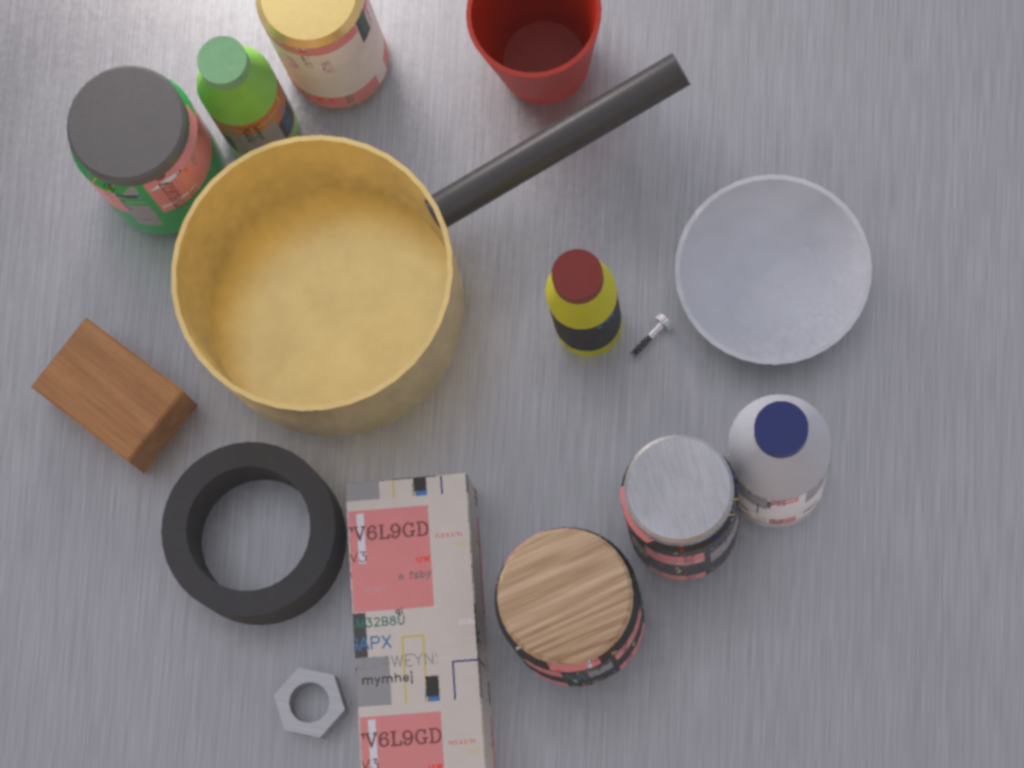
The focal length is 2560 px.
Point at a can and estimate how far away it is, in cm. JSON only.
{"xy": [327, 47], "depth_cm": 153.5}
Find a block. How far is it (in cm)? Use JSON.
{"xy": [115, 395], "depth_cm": 157.2}
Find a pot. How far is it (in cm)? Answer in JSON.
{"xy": [351, 266], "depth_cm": 161.9}
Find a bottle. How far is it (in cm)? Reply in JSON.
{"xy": [584, 303], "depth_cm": 149.0}
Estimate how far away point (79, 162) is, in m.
1.550
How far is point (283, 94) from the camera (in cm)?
159.3
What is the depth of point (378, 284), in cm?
161.5
